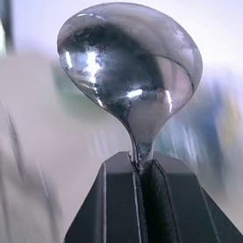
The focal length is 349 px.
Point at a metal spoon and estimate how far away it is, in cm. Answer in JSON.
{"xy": [131, 74], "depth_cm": 10.2}
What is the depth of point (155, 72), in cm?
10.1
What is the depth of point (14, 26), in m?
0.906
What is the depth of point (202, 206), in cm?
6.9
